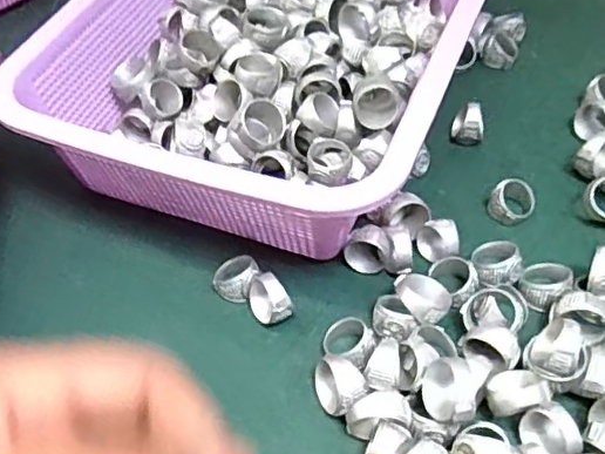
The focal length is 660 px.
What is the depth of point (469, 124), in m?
0.404
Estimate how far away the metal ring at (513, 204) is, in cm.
37.5
